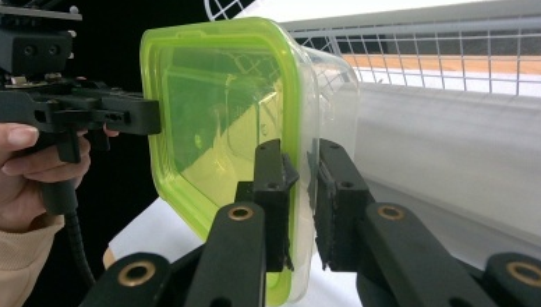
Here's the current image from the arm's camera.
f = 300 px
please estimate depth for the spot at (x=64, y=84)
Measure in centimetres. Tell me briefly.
Roughly 22.3 cm.
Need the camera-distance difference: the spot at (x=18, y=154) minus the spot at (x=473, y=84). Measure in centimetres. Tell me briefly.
About -14.1 cm.
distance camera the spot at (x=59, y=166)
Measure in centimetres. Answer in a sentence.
The depth is 22.9 cm.
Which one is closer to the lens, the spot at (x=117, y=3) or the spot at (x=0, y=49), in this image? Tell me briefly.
Should be the spot at (x=0, y=49).
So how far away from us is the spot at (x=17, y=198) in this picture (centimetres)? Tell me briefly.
Roughly 24.0 cm from the viewpoint.
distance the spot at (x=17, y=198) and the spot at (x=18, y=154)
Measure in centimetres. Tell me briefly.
Estimated: 5.0 cm.
